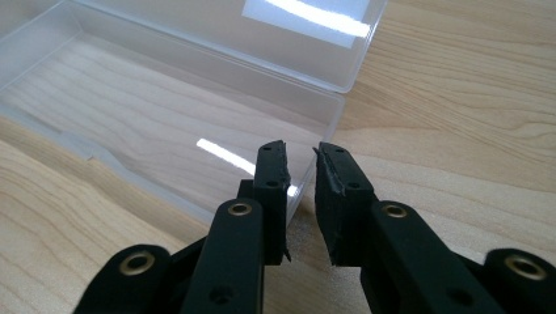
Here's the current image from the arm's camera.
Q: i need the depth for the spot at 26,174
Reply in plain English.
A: The camera depth at the spot at 26,174 is 12.5 cm.
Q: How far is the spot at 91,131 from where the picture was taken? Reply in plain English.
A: The camera depth at the spot at 91,131 is 13.7 cm.
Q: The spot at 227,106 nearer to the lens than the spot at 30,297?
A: No.
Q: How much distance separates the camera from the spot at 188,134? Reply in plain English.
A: In camera coordinates, the spot at 188,134 has a depth of 13.6 cm.
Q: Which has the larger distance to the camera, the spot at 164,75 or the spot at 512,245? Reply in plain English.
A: Between the spot at 164,75 and the spot at 512,245, the more distant from the lens is the spot at 164,75.
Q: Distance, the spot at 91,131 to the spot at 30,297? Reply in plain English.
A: In the real scene, the spot at 91,131 and the spot at 30,297 are separated by 7.2 cm, point to point.
